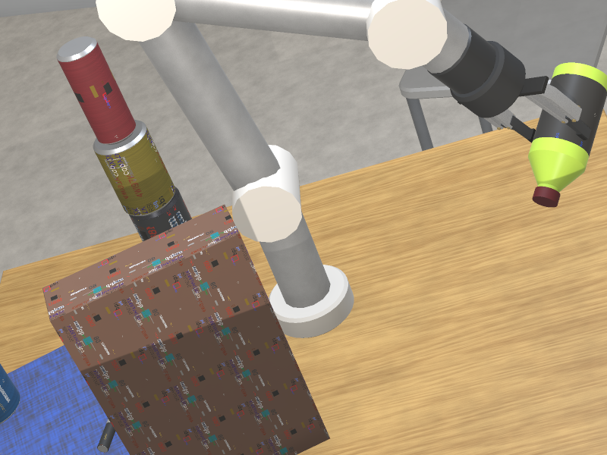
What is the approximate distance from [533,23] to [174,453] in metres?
1.736

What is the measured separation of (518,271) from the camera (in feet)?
4.918

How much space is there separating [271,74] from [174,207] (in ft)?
7.755

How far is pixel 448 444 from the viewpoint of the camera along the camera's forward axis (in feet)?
4.323

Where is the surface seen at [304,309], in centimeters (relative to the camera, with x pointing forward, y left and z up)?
(151.4, -0.1, -10.3)

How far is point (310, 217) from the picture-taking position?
5.650 feet

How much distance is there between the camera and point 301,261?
1476 mm

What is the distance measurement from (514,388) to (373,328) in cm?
21.7

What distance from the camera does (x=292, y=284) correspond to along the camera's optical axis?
149.4 cm

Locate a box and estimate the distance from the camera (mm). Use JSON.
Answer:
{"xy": [187, 346], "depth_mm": 1247}

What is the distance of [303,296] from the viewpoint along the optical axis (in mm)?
1506

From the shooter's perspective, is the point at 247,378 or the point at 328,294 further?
the point at 328,294

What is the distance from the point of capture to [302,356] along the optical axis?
4.921ft

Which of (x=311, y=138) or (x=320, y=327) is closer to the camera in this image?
(x=320, y=327)

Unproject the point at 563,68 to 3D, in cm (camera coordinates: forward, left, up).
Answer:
(142.2, -30.7, 18.8)

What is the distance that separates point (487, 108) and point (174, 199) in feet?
1.553

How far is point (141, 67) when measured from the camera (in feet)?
13.910

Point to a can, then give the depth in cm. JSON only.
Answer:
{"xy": [136, 172], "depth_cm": 154.2}

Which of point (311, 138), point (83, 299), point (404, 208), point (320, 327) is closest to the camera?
point (83, 299)
